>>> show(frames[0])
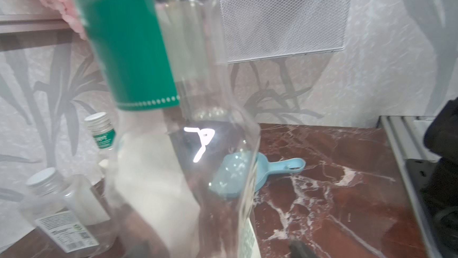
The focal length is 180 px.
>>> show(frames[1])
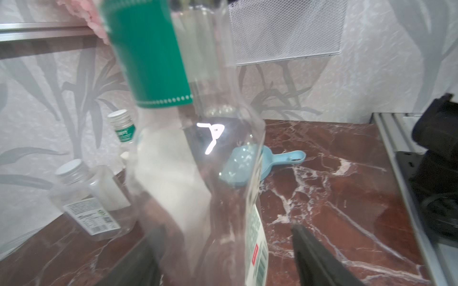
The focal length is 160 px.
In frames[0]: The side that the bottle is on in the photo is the left.
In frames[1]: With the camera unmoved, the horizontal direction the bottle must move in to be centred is right.
